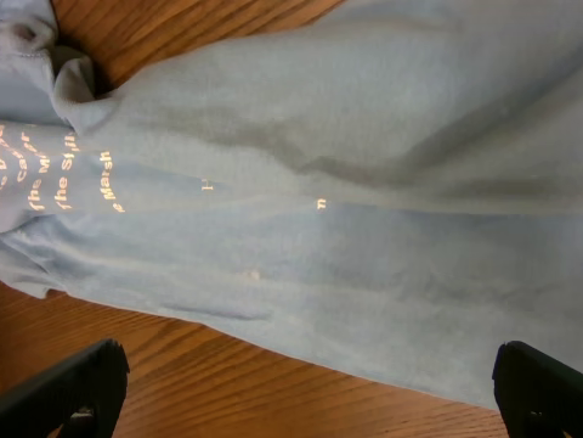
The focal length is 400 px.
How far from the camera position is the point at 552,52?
0.516 ft

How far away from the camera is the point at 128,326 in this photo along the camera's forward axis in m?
0.298

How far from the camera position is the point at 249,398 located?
279 mm

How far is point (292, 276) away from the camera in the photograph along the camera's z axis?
23.5 centimetres

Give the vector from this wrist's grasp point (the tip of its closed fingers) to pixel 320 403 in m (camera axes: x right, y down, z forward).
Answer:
(0.015, 0.087, 0.164)

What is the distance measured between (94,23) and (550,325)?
0.971 feet

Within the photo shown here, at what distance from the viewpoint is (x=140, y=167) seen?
0.216 metres

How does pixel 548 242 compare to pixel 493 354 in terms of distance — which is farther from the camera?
pixel 493 354

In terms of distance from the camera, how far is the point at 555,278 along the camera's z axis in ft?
0.603

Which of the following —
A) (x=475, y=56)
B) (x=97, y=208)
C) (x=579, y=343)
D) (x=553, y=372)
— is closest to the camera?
(x=553, y=372)

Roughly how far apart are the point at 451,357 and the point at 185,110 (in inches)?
7.45

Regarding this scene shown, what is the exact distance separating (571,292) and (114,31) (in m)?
0.277

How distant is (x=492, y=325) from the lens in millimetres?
202

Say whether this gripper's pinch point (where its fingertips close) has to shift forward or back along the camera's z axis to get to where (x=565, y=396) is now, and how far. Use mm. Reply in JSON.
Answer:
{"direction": "back", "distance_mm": 28}

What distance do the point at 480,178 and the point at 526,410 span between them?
0.407ft

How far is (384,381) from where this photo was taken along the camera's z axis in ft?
0.773

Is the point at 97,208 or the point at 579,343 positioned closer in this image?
the point at 579,343

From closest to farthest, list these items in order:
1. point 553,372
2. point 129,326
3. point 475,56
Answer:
point 553,372, point 475,56, point 129,326

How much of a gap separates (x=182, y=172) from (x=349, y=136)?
81mm

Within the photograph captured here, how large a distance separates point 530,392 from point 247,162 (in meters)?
0.130

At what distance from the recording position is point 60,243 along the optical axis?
292mm

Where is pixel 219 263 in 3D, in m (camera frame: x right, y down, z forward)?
(-0.045, 0.028, 0.249)

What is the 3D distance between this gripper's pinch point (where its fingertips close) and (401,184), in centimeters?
12.4

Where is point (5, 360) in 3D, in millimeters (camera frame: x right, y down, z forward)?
(-261, 129, 369)

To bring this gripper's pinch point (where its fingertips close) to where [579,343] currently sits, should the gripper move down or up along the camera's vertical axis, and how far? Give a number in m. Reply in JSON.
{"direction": "down", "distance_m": 0.028}

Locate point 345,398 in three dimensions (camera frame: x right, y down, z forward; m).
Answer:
(0.035, 0.115, 0.251)

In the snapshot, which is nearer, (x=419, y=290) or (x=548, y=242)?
(x=548, y=242)
